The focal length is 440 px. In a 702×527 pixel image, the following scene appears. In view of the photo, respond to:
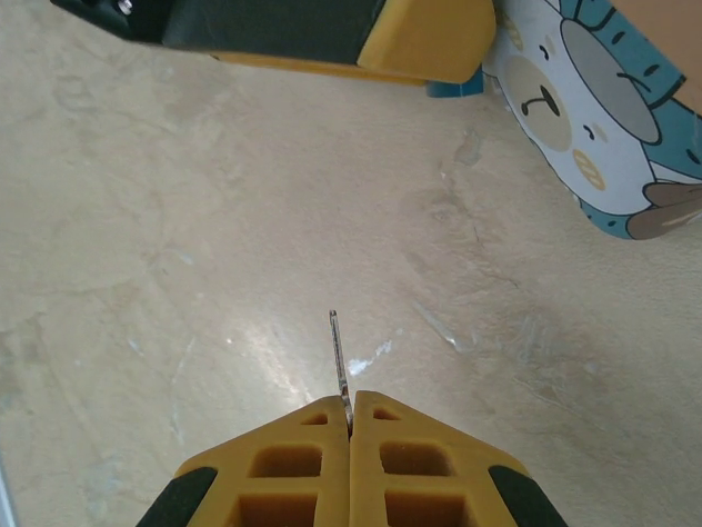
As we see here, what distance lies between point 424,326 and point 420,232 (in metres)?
0.03

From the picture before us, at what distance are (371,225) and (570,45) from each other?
0.09m

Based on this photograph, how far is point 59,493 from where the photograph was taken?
199 mm

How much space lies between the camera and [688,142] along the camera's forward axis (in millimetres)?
78

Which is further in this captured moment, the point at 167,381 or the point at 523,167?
the point at 167,381

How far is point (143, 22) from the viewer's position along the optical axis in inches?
3.14

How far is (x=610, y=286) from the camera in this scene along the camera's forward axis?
0.13m

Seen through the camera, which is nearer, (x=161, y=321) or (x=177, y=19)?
(x=177, y=19)

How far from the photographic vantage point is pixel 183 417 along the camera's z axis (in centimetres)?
18.2

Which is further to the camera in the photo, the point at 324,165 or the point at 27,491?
the point at 27,491

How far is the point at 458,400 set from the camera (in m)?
0.14

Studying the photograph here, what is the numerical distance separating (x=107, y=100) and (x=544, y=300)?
0.25 m

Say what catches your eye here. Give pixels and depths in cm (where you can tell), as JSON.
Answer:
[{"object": "teal padlock", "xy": [457, 88], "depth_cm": 11.3}, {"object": "key", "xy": [340, 357]}]

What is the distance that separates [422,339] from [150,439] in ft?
0.41

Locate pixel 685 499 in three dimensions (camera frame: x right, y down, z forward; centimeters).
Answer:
(8.9, 6.2, 11.6)

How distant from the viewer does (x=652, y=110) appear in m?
0.08

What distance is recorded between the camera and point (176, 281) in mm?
199

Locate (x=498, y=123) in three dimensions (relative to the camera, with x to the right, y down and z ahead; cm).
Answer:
(5.3, -5.0, 15.7)
